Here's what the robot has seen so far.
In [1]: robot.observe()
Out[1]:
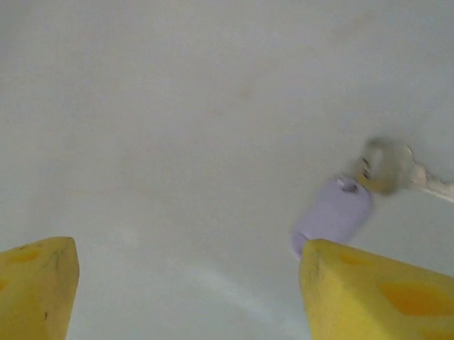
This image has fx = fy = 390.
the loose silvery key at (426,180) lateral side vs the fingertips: right
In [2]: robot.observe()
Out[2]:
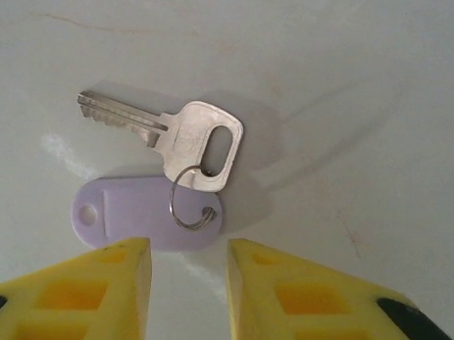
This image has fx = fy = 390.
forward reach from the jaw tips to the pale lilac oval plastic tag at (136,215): 1.0 inches
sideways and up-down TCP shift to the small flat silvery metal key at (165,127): left: 0.3 inches, up: 0.7 inches
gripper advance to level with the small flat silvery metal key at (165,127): 1.3 inches
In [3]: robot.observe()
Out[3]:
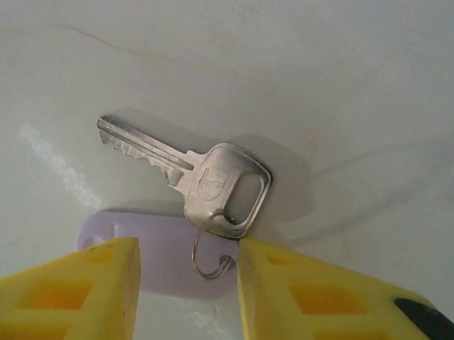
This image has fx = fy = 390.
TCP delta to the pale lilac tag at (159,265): left: 0.3 inches, down: 0.7 inches, forward: 0.5 inches
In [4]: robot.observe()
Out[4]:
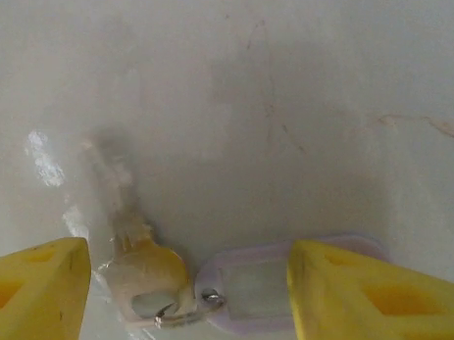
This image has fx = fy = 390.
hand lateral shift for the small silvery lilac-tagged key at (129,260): left: 0.6 inches
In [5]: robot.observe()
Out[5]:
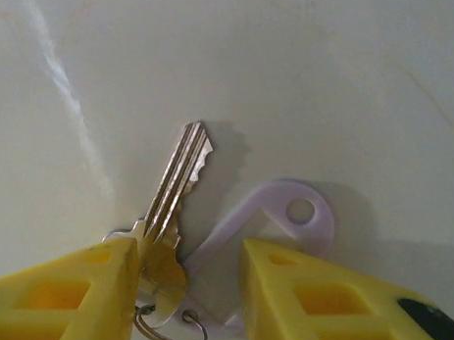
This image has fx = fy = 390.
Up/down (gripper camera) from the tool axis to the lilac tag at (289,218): up
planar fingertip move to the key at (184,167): left: 0.1 inches, up: 0.8 inches
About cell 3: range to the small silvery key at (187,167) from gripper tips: 1.0 inches
